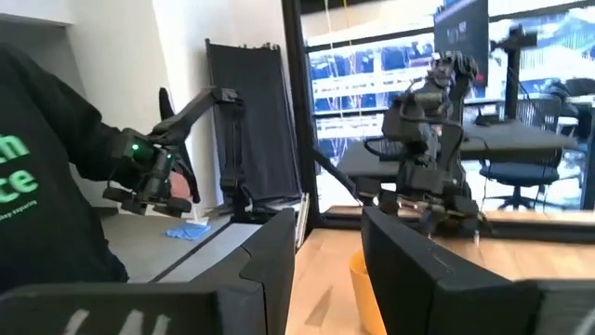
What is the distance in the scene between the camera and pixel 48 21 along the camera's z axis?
323.4 cm

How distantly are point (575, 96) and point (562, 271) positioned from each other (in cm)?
297.6

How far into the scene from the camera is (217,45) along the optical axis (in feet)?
11.833

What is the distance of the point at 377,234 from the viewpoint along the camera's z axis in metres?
0.087

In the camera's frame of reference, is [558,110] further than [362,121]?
No

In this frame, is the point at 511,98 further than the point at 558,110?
No

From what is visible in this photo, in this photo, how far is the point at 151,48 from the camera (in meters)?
3.087

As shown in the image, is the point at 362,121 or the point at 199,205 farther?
the point at 362,121

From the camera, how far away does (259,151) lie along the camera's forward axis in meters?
3.642

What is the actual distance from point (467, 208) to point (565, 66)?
358.9 cm

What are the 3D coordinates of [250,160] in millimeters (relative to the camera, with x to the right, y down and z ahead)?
(-645, -101, 3657)

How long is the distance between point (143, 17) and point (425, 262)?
146.94 inches

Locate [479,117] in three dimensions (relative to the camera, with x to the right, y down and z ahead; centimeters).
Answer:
(82.7, -24.1, 141.2)

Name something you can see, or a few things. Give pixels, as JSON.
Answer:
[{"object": "person", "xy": [56, 159]}]

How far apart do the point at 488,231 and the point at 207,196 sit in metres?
3.275

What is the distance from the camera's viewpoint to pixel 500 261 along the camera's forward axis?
63.8cm

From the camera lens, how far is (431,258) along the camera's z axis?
0.068 m

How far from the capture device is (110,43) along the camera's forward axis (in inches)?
126.39
